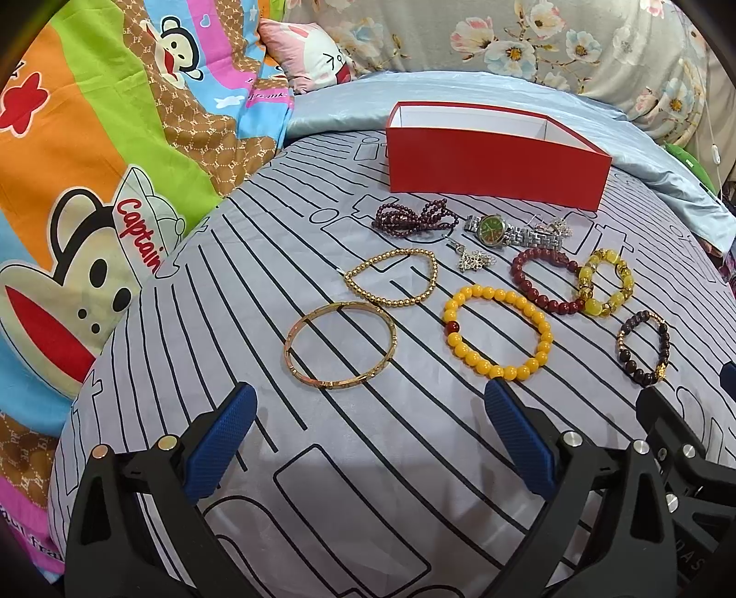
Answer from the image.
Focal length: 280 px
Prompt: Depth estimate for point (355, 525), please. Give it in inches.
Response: 3.5

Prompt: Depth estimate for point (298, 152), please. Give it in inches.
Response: 15.1

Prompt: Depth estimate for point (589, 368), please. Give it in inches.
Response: 4.7

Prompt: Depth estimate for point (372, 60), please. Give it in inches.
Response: 34.0

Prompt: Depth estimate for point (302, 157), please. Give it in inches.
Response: 14.2

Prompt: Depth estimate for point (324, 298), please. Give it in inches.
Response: 6.9

